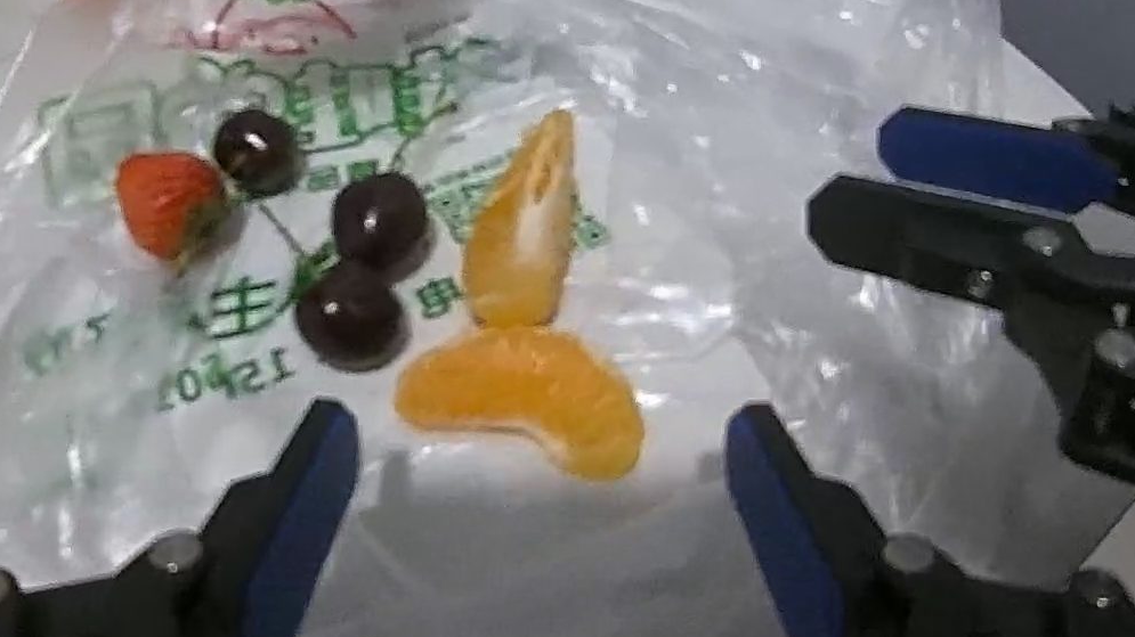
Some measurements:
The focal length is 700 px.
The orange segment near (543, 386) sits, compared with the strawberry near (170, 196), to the right in the photo.
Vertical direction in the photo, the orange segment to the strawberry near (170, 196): up.
